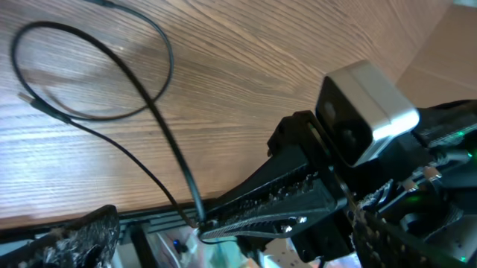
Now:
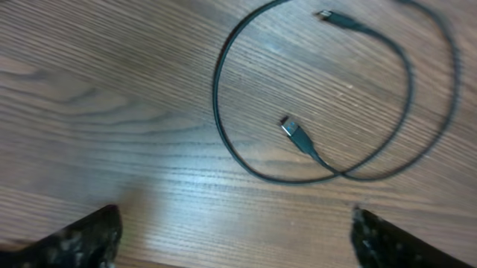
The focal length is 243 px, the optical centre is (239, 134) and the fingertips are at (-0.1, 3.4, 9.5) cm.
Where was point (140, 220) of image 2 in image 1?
out of view
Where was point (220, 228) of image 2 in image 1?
[43, 174]
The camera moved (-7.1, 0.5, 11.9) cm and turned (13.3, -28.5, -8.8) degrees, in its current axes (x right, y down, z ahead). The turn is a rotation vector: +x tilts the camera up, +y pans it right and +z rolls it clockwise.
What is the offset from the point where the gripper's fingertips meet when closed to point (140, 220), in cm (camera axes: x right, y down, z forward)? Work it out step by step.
In image 1: out of view, so can't triangulate
Depth: about 25.4 cm
Right of the camera = (x - centre x) * depth / focal length = (140 - 239) * 25.4 / 243 = -10.3 cm
Down from the camera = (y - centre y) * depth / focal length = (220 - 134) * 25.4 / 243 = 9.0 cm
From the fingertips = (right, down, depth) - fingertips = (-10.3, 9.0, 25.4) - (-0.1, 3.4, 9.5) = (-10.2, 5.6, 15.9) cm
Is that point where the fingertips would close? no
